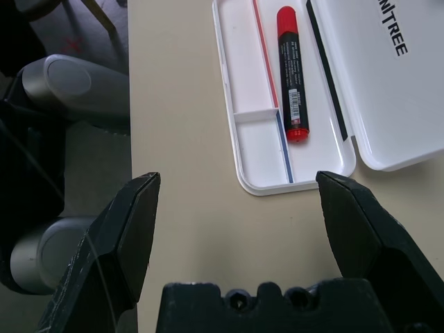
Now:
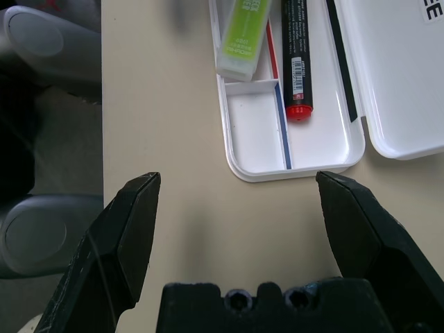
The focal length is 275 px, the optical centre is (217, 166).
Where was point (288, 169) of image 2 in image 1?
[291, 183]
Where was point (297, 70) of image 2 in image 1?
[294, 99]
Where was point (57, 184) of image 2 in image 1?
[76, 211]
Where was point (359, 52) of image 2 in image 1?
[346, 82]
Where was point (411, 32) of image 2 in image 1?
[385, 66]
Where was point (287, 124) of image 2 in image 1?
[288, 145]
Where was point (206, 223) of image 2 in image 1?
[221, 232]
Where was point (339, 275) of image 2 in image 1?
[340, 276]
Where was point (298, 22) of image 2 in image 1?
[293, 60]
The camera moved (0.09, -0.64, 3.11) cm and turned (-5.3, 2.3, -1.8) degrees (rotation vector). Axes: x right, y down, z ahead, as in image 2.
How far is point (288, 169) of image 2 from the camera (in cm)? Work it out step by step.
Same point in image 1: (291, 183)
Lens distortion: small
With the camera's turn undone = (291, 183) rotated by (5.3, -2.3, 1.8) degrees = (279, 160)
Parallax in x = 279 - 288 = -9 px, too small to triangulate
Depth ≈ 17.2 cm
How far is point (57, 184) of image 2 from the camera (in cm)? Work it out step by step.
Same point in image 1: (76, 211)
Lens distortion: small
With the camera's turn undone = (76, 211) rotated by (5.3, -2.3, 1.8) degrees = (62, 181)
Parallax in x = 62 - 57 = 5 px, too small to triangulate
Depth ≈ 89.3 cm
